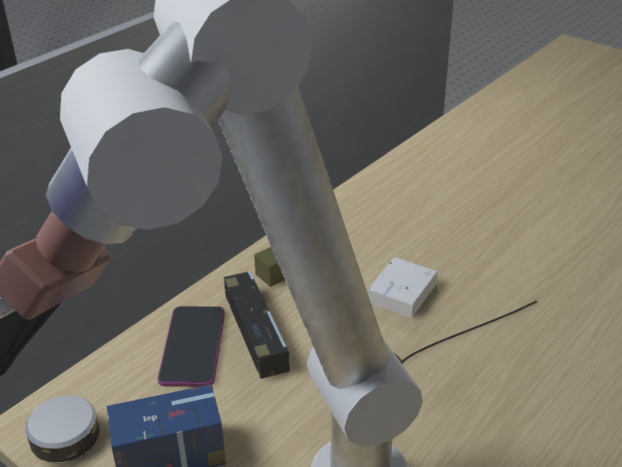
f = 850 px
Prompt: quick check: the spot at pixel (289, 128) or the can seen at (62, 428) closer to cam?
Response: spot at pixel (289, 128)

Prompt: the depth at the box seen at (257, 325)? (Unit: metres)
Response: 1.17

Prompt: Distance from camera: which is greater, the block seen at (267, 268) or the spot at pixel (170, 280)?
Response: spot at pixel (170, 280)

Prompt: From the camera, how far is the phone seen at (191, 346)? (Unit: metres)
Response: 1.18

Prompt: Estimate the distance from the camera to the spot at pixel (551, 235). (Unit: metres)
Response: 1.40

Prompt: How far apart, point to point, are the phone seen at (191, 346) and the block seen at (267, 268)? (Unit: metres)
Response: 0.18

